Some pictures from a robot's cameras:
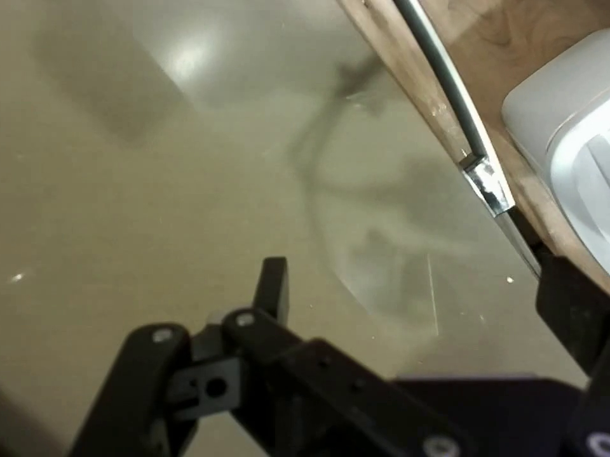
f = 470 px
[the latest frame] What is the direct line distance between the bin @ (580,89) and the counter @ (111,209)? 72.5 centimeters
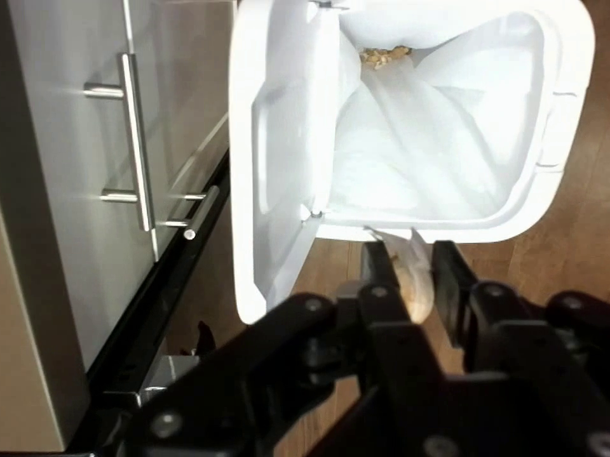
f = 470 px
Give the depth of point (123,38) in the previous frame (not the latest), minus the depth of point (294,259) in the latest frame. -16.5 centimeters
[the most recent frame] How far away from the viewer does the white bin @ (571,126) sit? 55.4 centimeters
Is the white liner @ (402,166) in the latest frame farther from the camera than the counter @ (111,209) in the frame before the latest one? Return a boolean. True
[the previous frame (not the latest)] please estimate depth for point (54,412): 47.4 centimeters
